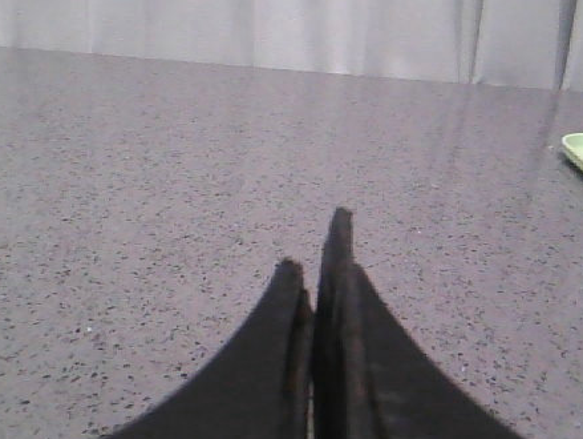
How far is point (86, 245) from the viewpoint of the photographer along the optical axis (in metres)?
0.342

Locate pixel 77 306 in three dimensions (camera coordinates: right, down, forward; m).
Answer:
(-0.092, 0.037, 0.292)

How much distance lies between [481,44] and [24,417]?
25.40 inches

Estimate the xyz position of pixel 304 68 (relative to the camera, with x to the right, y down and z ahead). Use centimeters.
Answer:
(1.5, -17.6, 74.8)

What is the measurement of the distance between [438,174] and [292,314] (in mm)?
383

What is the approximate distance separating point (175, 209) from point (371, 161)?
164 millimetres

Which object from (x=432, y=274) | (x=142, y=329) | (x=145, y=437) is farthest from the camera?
(x=432, y=274)

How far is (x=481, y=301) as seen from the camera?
1.038 ft

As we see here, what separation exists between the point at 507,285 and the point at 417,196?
4.42 inches

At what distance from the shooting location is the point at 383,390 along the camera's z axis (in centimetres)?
7.8

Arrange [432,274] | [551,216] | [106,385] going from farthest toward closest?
[551,216], [432,274], [106,385]

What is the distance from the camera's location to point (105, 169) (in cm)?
43.6

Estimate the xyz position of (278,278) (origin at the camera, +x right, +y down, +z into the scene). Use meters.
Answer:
(-0.002, 0.010, 0.118)

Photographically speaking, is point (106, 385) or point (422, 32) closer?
point (106, 385)

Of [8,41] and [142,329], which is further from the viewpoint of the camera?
[8,41]

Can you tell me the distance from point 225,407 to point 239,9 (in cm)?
69.4

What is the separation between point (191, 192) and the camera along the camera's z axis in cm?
41.2

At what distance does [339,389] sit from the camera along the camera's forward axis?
0.089 meters

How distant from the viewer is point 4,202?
0.381 m

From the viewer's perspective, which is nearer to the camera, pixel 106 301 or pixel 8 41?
pixel 106 301

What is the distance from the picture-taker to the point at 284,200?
0.408 m

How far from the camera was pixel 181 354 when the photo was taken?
267 millimetres

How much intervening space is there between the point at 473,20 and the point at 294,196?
1.407ft
